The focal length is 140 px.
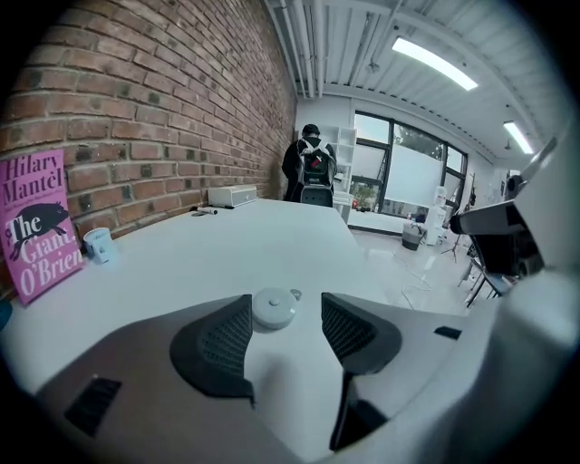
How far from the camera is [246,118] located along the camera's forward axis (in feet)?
2.466

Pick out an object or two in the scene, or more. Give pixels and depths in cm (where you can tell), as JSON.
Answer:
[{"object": "brick wall", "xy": [164, 99]}, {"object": "tape measure", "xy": [272, 307], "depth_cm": 13.1}]

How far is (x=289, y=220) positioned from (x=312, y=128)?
1.270 m

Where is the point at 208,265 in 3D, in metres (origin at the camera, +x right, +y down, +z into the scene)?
(-0.132, 0.060, 0.206)

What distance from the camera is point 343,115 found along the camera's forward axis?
81.94 inches

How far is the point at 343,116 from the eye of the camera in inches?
82.30

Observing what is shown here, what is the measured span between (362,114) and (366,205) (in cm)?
197.5

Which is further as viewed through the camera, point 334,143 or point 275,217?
point 334,143

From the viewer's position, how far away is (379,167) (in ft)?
8.289

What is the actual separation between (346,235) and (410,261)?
2.180 m

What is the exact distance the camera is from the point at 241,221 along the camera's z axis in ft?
1.378

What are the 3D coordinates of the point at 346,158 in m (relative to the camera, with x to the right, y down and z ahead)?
(1.015, -1.244, 2.129)

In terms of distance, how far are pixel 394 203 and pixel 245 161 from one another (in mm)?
3260

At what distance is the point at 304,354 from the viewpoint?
0.322 ft

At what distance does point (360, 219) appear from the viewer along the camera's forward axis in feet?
9.099

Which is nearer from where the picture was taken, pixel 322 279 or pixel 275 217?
pixel 322 279

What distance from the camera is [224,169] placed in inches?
26.56

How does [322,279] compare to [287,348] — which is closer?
[287,348]
